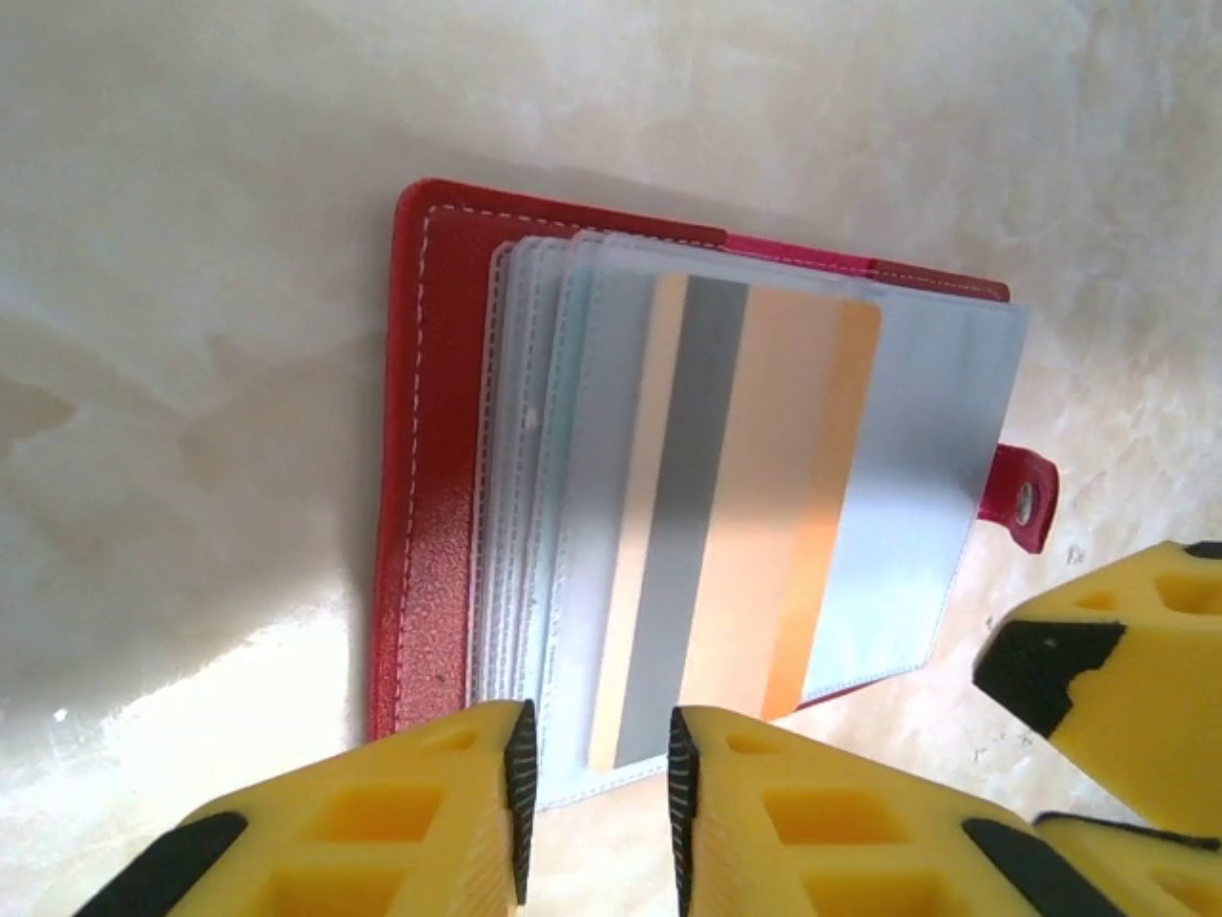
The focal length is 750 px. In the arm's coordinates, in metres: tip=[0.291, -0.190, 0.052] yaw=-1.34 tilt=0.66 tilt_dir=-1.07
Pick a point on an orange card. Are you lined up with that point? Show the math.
Orange card: pixel (764, 497)
Going straight down, the gripper lands at: (487, 639)
Gap right in the image ≈ 0.052 m
Gap up in the image ≈ 0.016 m
Image right, in the arm's axes = (cos(yaw), sin(yaw)) = (cos(-1.34), sin(-1.34)) = (0.229, -0.973)
Image up, in the arm's axes = (-sin(yaw), cos(yaw)) = (0.973, 0.229)
Move = gap right * image right + gap up * image up = 0.052 * (0.229, -0.973) + 0.016 * (0.973, 0.229) = (0.027, -0.047) m
Target = tip + move = (0.291, -0.190) + (0.027, -0.047) = (0.318, -0.237) m
Length of the move = sqrt(0.027^2 + (-0.047)^2) = 0.054 m
Lined up (within 0.02 m)? 0.054 >= 0.02, so no
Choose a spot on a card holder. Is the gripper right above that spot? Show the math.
Card holder: pixel (430, 480)
Going straight down, the gripper lands at: (487, 639)
Gap right in the image ≈ -0.007 m
Gap up in the image ≈ 0.027 m
Image right, in the arm's axes = (cos(yaw), sin(yaw)) = (cos(-1.34), sin(-1.34)) = (0.229, -0.973)
Image up, in the arm's axes = (-sin(yaw), cos(yaw)) = (0.973, 0.229)
Move = gap right * image right + gap up * image up = -0.007 * (0.229, -0.973) + 0.027 * (0.973, 0.229) = (0.025, 0.013) m
Target = tip + move = (0.291, -0.190) + (0.025, 0.013) = (0.316, -0.177) m
Length of the move = sqrt(0.025^2 + 0.013^2) = 0.028 m
Lined up (within 0.02 m)? 0.028 >= 0.02, so no
